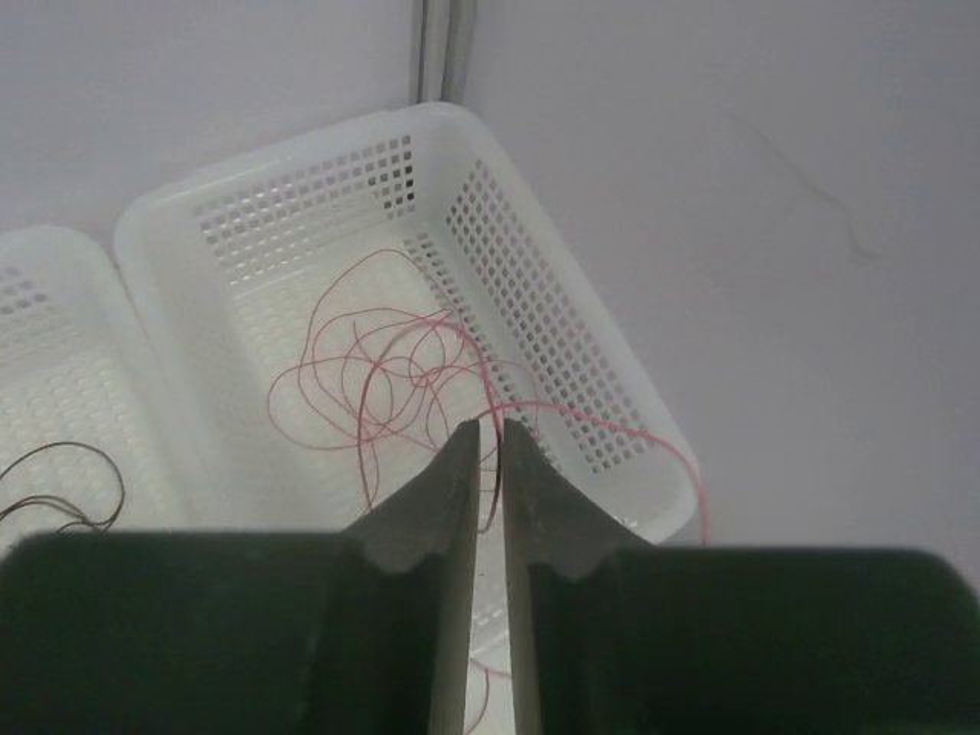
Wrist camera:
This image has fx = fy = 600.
The white basket @ (230, 253), relative to the gripper: left side or right side?
1: right
2: left
2
100 mm forward along the gripper axis — would that still leave it short of the white basket @ (230, 253)?
1: Yes
2: No
1
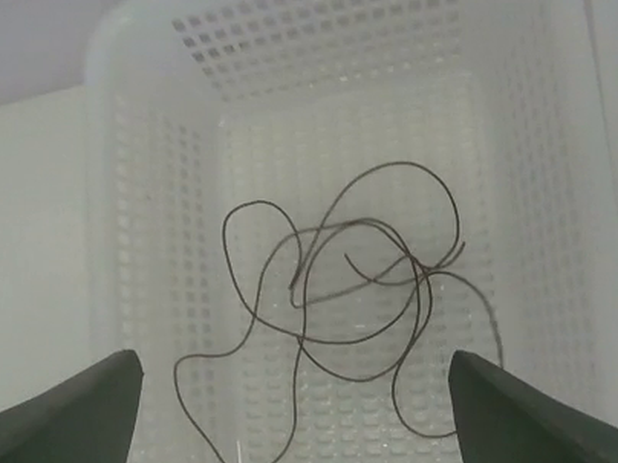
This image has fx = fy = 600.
200 mm forward along the gripper axis — would that still leave it short of the white basket @ (282, 74)?
1: Yes
2: No
1
